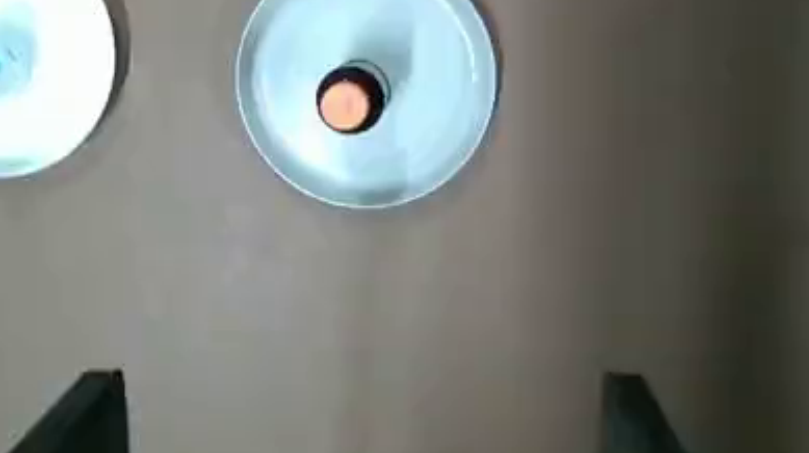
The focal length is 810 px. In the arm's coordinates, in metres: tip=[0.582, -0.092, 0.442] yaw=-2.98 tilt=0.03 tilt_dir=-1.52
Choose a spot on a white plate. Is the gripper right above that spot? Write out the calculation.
White plate: at (381, 9)
Spot straight below the gripper: (408, 134)
Gap right in the image ≈ -0.019 m
Gap up in the image ≈ 0.090 m
Image right, in the arm's axes = (cos(yaw), sin(yaw)) = (cos(-2.98), sin(-2.98)) = (-0.987, -0.161)
Image up, in the arm's axes = (-sin(yaw), cos(yaw)) = (0.161, -0.987)
Move = gap right × image right + gap up × image up = -0.019 × (-0.987, -0.161) + 0.090 × (0.161, -0.987) = (0.033, -0.086) m
New position = tip + move = (0.582, -0.092) + (0.033, -0.086) = (0.615, -0.178) m
Distance to move = √(0.033² + (-0.086)²) = 0.092 m
Lined up (within 0.02 m)? 0.092 ≥ 0.02, so no
